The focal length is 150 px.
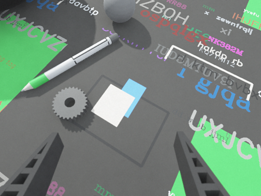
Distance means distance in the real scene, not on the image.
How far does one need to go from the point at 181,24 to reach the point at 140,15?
5.9 centimetres

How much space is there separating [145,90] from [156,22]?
10.5cm

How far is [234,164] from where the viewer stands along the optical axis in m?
0.144

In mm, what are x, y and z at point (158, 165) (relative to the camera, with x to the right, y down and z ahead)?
(26, 62, 141)

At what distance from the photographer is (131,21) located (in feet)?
0.674

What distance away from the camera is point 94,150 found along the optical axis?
0.142 metres

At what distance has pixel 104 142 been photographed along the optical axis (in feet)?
0.476

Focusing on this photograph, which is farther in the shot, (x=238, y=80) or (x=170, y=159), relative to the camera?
(x=238, y=80)

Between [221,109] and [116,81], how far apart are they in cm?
11.9

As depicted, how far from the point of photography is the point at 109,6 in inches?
6.85

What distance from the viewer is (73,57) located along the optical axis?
0.168 meters

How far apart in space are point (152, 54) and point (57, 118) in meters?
0.130

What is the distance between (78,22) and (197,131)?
0.647 feet

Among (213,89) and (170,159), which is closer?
(170,159)

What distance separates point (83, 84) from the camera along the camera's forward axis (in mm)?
166

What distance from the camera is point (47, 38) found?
7.38 inches

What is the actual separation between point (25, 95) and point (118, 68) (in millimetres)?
103

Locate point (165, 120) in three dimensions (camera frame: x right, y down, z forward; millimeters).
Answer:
(36, 23, 156)

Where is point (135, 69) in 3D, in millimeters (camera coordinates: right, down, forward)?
(6, -33, 177)

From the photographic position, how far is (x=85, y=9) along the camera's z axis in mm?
210
